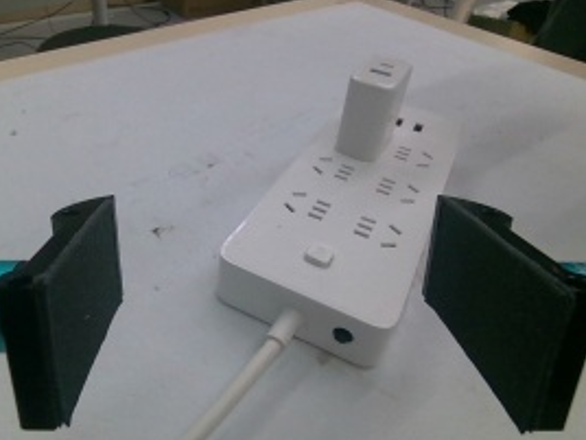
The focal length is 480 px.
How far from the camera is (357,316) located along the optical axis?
207mm

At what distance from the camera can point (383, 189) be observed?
0.28 m

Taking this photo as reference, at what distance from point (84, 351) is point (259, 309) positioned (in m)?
0.15

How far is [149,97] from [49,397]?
35.9 centimetres

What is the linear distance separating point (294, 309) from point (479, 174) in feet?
0.70

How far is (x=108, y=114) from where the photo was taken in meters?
0.36

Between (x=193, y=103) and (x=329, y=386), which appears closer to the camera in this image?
(x=329, y=386)

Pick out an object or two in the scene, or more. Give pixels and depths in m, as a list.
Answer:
- strip [337, 233]: 0.247 m
- charger [374, 108]: 0.282 m

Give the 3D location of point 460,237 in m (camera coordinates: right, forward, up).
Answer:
(0.034, 0.103, -0.004)

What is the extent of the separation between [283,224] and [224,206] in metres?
0.06

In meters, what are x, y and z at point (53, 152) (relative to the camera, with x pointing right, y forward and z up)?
(-0.168, 0.315, 0.048)

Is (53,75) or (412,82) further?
(412,82)

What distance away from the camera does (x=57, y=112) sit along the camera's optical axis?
1.168 feet

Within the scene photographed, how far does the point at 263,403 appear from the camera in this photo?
20.1 centimetres

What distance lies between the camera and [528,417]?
8.2 centimetres

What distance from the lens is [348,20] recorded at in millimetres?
612

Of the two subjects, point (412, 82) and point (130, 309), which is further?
point (412, 82)

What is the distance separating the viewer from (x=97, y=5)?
1.74 m
